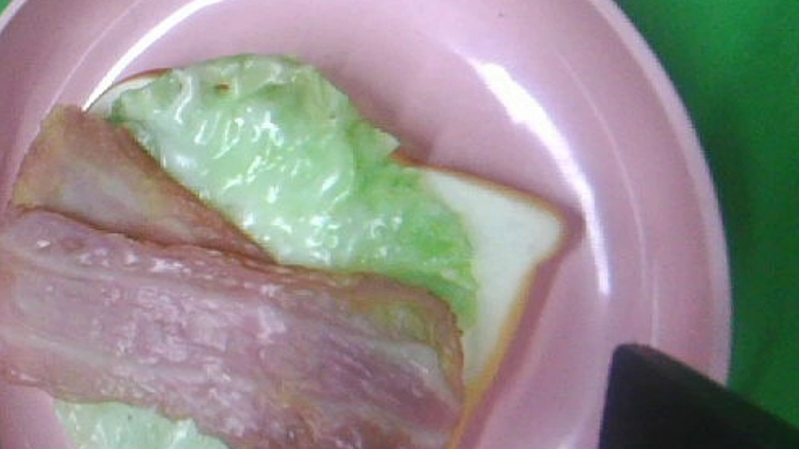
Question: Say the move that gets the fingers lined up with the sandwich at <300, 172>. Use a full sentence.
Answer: The horizontal and vertical correction to target the sandwich at <300, 172> is 0.006 metres to the right and 0.009 metres up.

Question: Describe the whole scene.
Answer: An open sandwich sits on a pink plate, with lettuce and strips of bacon layered over a slice of white bread. The plate rests on a green surface, and a dark object pokes into view at the lower right.

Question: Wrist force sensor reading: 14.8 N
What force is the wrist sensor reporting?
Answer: 14.8 N

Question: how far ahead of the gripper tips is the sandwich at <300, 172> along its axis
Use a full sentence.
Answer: Along the tool axis, the sandwich at <300, 172> sits beyond the tool tip by 0.090 metres.

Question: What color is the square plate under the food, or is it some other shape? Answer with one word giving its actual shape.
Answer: Round

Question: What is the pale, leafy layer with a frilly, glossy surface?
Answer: Lettuce

